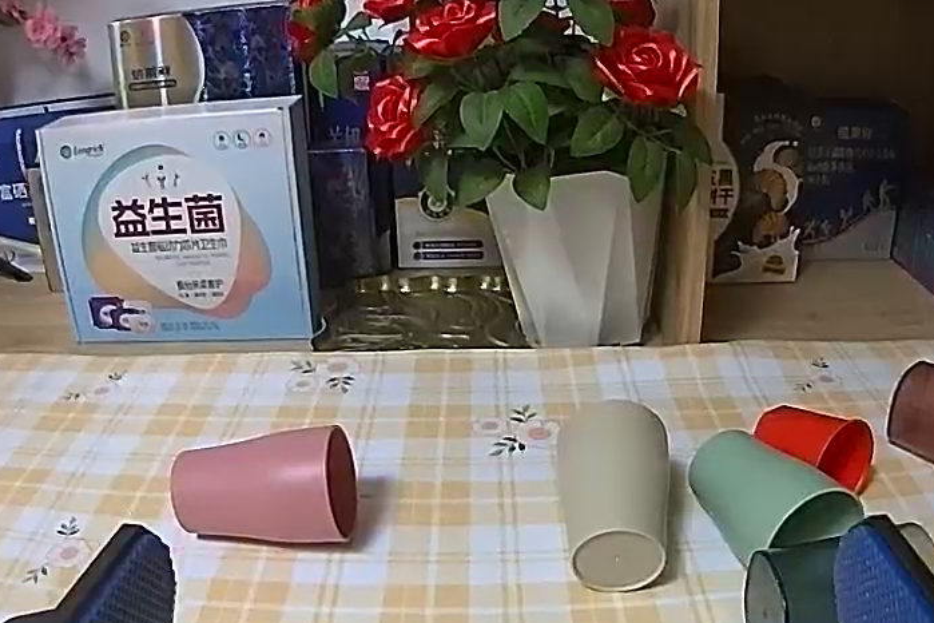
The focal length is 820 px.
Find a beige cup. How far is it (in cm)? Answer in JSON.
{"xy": [612, 448], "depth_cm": 47.1}
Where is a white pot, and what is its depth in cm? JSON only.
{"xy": [583, 254], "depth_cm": 70.3}
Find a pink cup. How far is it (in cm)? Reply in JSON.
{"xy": [286, 489], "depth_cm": 44.9}
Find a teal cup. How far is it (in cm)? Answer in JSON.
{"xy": [754, 489], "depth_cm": 43.6}
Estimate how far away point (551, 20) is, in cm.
62.7
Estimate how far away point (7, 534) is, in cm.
46.7
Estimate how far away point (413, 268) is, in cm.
98.0
